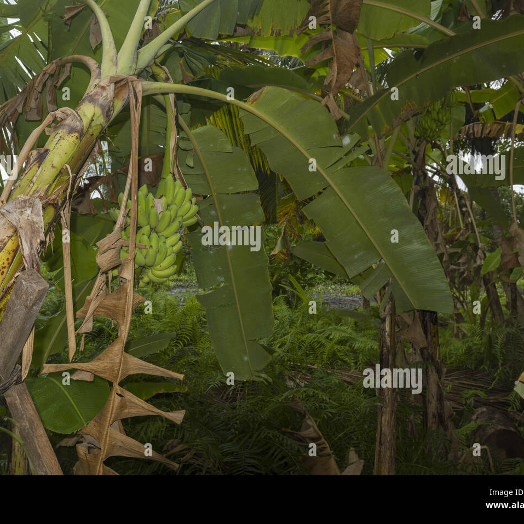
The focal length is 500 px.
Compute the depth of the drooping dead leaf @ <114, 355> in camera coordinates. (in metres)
It's about 1.628 metres away.
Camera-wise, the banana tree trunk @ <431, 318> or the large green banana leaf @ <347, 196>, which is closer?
That's the large green banana leaf.
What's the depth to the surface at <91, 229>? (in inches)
I'd say 115.7 inches.
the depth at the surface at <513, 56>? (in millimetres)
Close to 2232 millimetres.
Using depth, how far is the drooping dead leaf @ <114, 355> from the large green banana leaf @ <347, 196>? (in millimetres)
Around 1317 millimetres.
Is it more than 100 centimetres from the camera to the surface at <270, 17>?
yes
